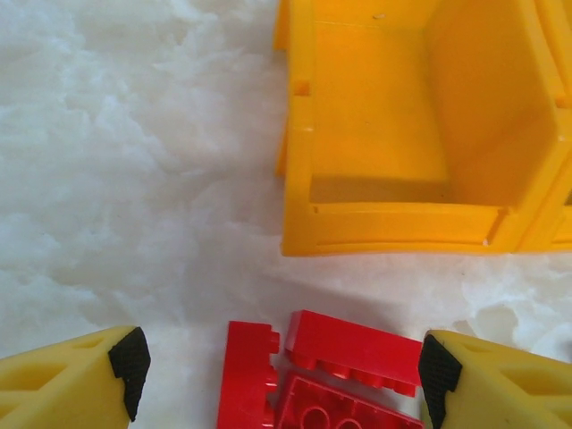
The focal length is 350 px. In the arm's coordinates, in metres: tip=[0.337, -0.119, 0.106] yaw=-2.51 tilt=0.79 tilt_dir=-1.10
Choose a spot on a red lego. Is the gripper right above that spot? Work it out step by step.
Red lego: pixel (248, 374)
Going straight down, the gripper lands at: (260, 342)
Error right in the image ≈ -0.004 m
Error up in the image ≈ -0.013 m
Image right, in the arm's axes = (cos(yaw), sin(yaw)) = (cos(-2.51), sin(-2.51)) = (-0.807, -0.590)
Image up, in the arm's axes = (-sin(yaw), cos(yaw)) = (0.590, -0.807)
Move = error right × image right + error up × image up = -0.004 × (-0.807, -0.590) + (-0.013) × (0.590, -0.807) = (-0.004, 0.013) m
Target = tip + move = (0.337, -0.119) + (-0.004, 0.013) = (0.333, -0.106) m
Distance to move = √((-0.004)² + 0.013²) = 0.014 m
Lined up (within 0.02 m)? 0.014 < 0.02, so yes
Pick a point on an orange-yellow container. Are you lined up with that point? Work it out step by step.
Orange-yellow container: pixel (427, 140)
Going straight down, the gripper lands at: (260, 342)
Error right in the image ≈ 0.108 m
Error up in the image ≈ 0.122 m
Image right, in the arm's axes = (cos(yaw), sin(yaw)) = (cos(-2.51), sin(-2.51)) = (-0.807, -0.590)
Image up, in the arm's axes = (-sin(yaw), cos(yaw)) = (0.590, -0.807)
Move = error right × image right + error up × image up = 0.108 × (-0.807, -0.590) + 0.122 × (0.590, -0.807) = (-0.015, -0.162) m
Target = tip + move = (0.337, -0.119) + (-0.015, -0.162) = (0.322, -0.281) m
Distance to move = √((-0.015)² + (-0.162)²) = 0.163 m
Lined up (within 0.02 m)? 0.163 ≥ 0.02, so no
